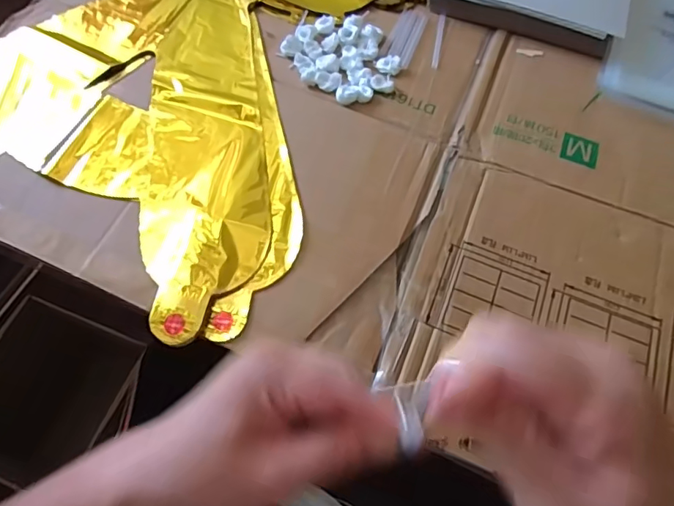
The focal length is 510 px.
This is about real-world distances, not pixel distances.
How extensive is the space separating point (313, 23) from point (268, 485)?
0.457 m

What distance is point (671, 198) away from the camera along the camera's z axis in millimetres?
457

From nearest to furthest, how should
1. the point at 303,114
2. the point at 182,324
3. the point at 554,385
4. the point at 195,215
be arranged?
1. the point at 554,385
2. the point at 182,324
3. the point at 195,215
4. the point at 303,114

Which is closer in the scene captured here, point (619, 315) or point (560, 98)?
point (619, 315)

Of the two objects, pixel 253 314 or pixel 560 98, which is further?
pixel 560 98

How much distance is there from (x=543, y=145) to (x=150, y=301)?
375 millimetres

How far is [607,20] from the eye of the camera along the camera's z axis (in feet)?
1.684

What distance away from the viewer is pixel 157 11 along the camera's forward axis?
530 mm

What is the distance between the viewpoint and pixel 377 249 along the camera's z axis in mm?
428

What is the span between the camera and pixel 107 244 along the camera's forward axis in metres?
0.416

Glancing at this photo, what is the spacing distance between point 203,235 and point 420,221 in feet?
0.604

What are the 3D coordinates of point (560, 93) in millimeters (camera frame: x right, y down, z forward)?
(227, -163, 506)

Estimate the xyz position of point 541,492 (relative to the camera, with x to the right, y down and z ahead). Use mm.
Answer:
(64, 74, 168)

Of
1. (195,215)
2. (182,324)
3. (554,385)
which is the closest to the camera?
(554,385)

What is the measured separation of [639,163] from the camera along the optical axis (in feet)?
1.545

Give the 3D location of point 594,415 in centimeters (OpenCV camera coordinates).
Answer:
(7.8, 4.9, 16.1)

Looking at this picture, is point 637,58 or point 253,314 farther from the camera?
point 637,58

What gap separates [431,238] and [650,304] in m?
0.181

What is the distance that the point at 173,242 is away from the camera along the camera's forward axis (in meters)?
0.417

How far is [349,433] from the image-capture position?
0.230 metres

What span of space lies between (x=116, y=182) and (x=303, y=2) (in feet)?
0.947

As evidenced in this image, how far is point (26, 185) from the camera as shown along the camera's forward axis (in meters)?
0.439

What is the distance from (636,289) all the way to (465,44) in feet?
0.976
